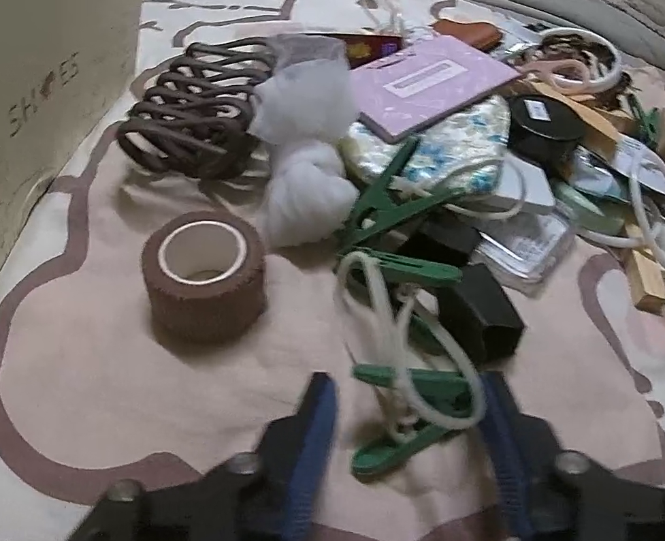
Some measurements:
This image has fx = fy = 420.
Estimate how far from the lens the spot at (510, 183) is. approximately 0.185 m
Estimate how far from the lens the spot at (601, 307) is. approximately 0.165 m
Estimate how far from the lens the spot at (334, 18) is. approximately 0.369 m
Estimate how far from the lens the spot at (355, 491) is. approximately 0.106 m
